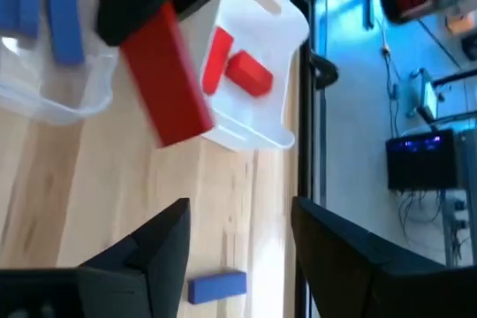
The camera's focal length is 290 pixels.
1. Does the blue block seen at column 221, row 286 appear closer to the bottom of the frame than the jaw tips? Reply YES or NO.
YES.
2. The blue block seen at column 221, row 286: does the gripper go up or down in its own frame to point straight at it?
Down.
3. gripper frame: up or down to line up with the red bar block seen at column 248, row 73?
Up.
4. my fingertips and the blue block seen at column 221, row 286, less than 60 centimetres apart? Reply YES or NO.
YES.
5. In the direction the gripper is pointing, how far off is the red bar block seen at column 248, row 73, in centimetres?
29.5 centimetres.
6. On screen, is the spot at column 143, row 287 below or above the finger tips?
Below.
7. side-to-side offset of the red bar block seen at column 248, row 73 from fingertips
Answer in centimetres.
Right 2.9 centimetres.
